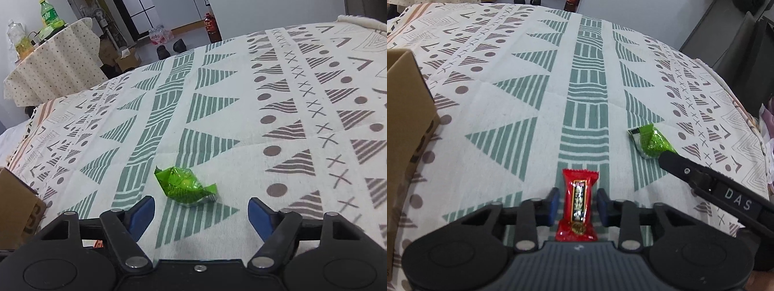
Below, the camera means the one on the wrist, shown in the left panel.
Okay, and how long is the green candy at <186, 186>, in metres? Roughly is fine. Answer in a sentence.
At full length, the green candy at <186, 186> measures close to 0.06 meters.
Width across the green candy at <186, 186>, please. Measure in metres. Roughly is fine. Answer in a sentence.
A grasp on the green candy at <186, 186> requires a jaw opening of about 0.03 meters.
